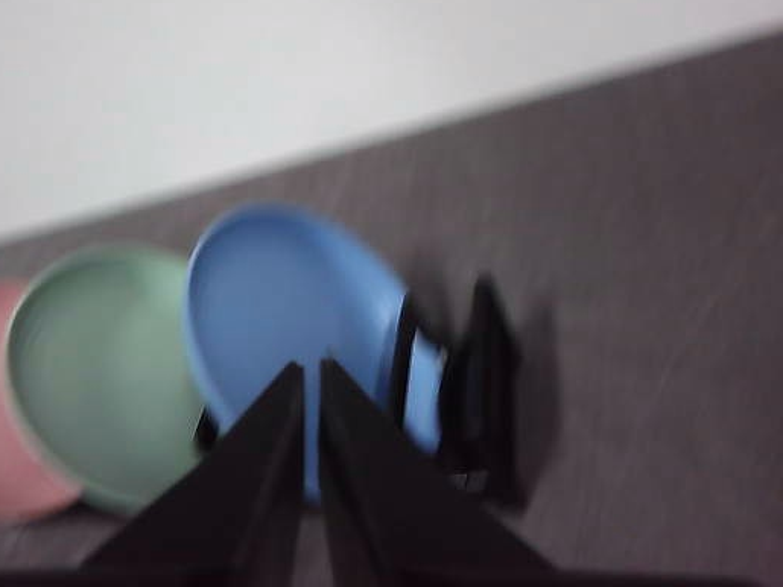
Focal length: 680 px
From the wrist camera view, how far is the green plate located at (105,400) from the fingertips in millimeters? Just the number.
375
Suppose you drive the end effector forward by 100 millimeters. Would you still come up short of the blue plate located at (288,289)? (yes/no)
Yes.
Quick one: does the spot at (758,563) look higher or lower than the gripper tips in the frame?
Lower.
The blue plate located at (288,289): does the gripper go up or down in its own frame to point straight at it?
down
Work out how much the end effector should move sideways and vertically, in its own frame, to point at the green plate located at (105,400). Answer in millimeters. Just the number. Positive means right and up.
[-136, -207]
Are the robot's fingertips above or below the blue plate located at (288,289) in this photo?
Below.
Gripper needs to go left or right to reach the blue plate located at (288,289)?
left
